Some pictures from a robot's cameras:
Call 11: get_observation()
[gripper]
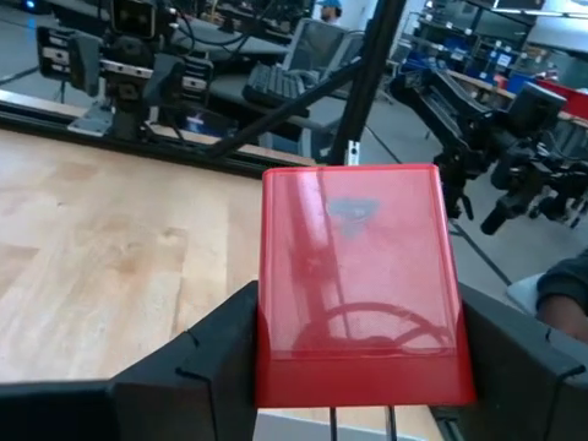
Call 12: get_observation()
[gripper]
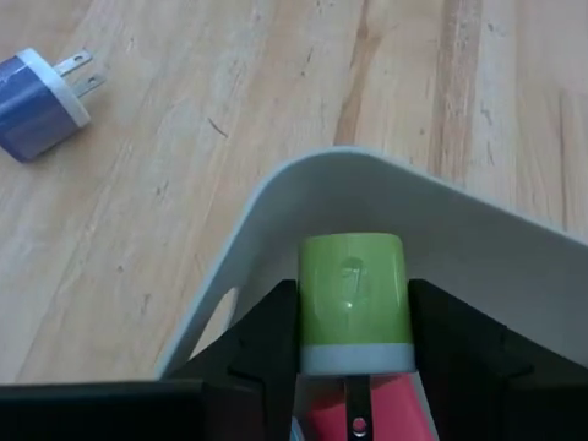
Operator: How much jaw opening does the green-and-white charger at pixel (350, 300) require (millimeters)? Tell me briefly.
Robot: Best guess: 25 millimeters.
